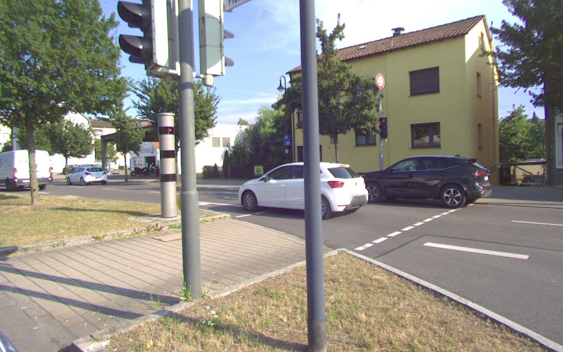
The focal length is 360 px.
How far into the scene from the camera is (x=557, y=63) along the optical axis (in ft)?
39.7

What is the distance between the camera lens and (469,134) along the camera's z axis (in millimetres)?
17469

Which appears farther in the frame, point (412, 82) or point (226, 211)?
point (412, 82)

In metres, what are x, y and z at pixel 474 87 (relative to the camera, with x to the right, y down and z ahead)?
(10.03, -4.46, 18.49)

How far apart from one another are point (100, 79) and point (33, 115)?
234 centimetres

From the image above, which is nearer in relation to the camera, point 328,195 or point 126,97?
point 328,195

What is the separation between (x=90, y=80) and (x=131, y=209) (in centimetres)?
400

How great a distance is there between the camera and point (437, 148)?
18142mm

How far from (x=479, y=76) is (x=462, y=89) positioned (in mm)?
3738

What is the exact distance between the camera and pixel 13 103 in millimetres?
10191

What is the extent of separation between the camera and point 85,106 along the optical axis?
12.5 m

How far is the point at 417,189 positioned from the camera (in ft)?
38.2

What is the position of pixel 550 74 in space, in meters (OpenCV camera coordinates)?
(8.61, -3.14, 11.35)

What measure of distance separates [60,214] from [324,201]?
745 centimetres

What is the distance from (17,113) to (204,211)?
717 centimetres

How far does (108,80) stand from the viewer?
1394 centimetres

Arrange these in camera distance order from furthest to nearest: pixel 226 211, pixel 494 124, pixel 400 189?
pixel 494 124 > pixel 400 189 > pixel 226 211

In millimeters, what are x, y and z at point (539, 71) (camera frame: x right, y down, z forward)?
(8765, -3464, 12071)

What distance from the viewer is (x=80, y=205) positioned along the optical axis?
1230 centimetres

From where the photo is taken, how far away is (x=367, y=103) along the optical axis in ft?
51.4

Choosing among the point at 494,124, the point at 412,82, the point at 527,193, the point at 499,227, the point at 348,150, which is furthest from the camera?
the point at 494,124

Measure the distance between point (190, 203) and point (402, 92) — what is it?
41.2ft
